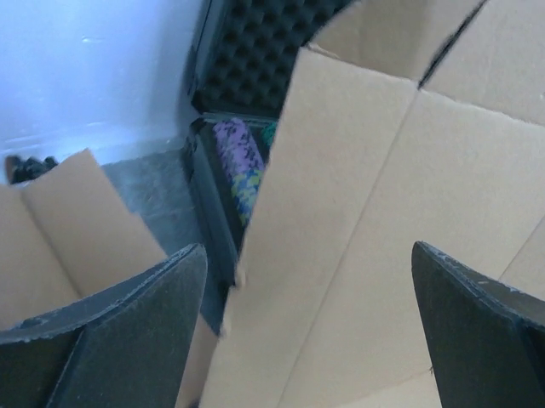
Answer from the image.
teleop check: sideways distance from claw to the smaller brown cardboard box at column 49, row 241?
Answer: About 15.9 cm left.
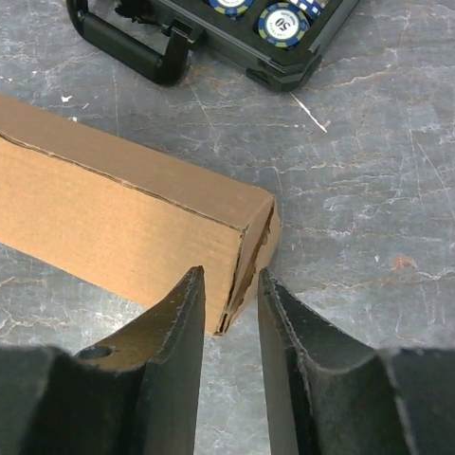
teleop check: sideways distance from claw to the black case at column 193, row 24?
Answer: About 3.3 cm left.
